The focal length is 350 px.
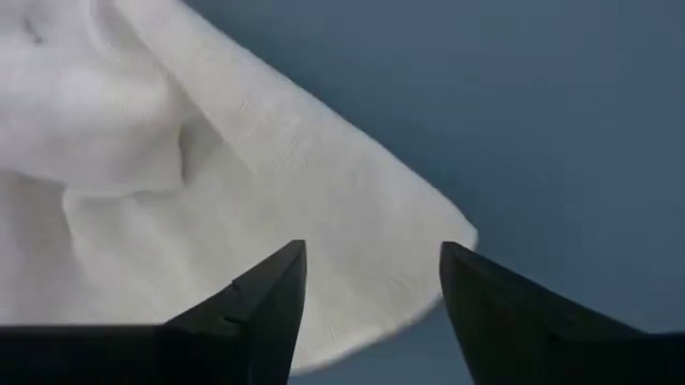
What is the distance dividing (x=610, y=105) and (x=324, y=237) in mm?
127

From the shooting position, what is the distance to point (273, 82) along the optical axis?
149mm

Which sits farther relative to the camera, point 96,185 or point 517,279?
point 96,185

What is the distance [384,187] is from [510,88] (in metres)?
0.065

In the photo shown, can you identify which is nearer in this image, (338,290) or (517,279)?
(517,279)

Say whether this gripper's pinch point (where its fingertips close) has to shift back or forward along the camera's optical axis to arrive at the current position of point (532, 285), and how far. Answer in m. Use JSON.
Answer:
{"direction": "back", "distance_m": 0.033}

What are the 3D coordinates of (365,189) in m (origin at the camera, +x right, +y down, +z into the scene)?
(0.010, -0.002, 0.150)

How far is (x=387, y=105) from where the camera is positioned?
15.4cm

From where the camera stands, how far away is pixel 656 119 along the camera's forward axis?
12.9cm

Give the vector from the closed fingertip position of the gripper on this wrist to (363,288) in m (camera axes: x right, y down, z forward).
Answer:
(-0.001, 0.024, 0.050)

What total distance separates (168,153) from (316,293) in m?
0.099

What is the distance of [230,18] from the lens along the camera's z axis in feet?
0.544

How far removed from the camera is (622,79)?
0.426 feet

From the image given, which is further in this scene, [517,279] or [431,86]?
[431,86]

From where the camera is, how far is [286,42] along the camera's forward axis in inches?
6.33

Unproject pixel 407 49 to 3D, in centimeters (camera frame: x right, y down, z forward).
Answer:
(2.7, -6.2, 14.8)

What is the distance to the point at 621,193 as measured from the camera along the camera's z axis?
13.7cm

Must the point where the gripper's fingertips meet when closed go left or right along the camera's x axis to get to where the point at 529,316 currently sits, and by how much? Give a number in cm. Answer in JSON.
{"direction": "right", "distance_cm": 2.4}

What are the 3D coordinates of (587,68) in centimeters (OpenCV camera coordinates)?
(9.4, -4.9, 13.2)

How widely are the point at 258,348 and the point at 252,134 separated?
109 mm

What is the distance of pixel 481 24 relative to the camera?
5.47 inches

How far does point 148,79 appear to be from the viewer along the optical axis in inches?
6.26

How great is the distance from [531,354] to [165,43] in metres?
0.172

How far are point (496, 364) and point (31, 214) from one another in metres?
0.261

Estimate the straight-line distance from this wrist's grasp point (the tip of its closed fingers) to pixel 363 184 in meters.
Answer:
0.047
